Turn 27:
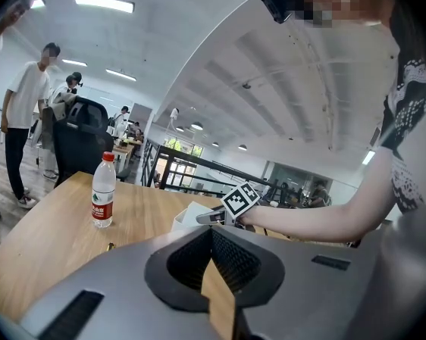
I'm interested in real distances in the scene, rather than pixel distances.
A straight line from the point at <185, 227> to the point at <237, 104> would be 15.2 ft long.
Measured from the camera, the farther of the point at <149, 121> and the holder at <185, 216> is the point at <149, 121>.
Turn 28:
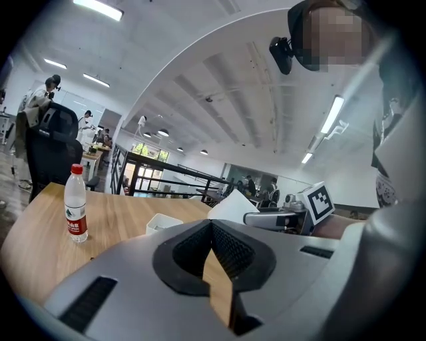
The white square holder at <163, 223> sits 1.1 ft from the camera.
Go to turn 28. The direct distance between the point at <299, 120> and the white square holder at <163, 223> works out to 12.8 ft.
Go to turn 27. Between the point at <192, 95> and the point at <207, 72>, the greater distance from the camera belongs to the point at <192, 95>.
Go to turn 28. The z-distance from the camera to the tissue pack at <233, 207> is 0.7 ft.
